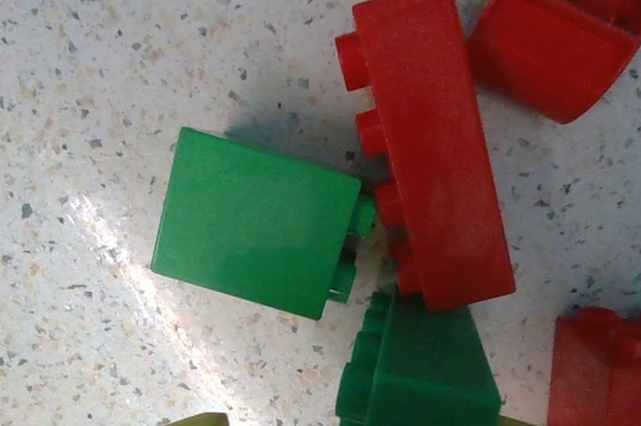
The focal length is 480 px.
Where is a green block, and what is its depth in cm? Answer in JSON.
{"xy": [257, 222], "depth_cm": 10.0}
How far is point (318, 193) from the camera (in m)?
0.10
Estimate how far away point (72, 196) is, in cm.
13.3
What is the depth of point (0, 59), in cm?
12.6
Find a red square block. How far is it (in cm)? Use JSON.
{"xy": [640, 387], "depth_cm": 10.4}
